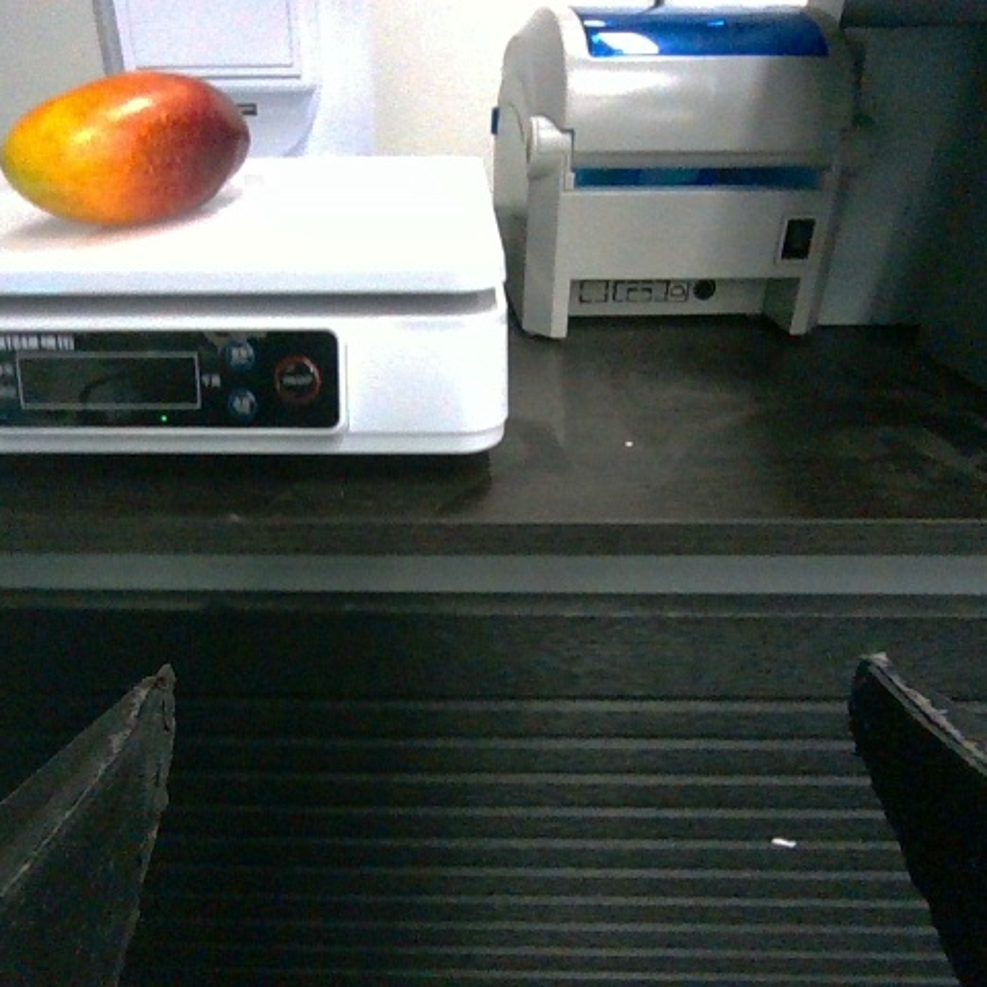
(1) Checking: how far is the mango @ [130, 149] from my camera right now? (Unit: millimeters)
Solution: 326 mm
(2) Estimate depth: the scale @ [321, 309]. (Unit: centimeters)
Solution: 30.9 cm
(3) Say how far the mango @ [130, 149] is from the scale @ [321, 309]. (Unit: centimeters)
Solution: 10.4 cm
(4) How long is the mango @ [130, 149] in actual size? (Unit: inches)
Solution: 3.9 in
